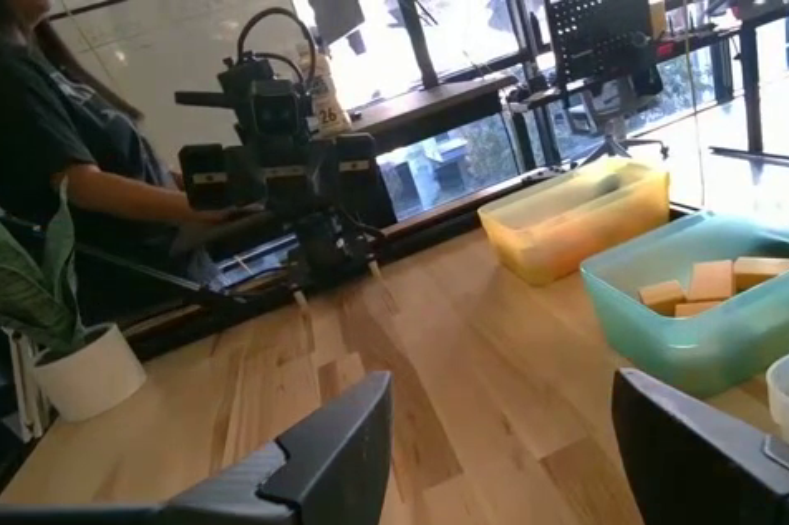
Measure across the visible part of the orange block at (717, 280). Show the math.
True span ≈ 2.9 cm
Endpoints: (692, 282), (733, 279)
Apparent span = √((733 − 692)² + (282 − 279)²) = 41 px
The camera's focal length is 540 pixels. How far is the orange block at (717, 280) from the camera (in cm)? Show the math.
Depth = focal length × true span / apparent span = 540 × 2.9 / 41 = 38.2 cm
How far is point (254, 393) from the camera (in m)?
0.538
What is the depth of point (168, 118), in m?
2.916
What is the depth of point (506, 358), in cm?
45.7
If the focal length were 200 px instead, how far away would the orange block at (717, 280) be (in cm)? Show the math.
Depth = focal length × true span / apparent span = 200 × 2.9 / 41 = 14.1 cm
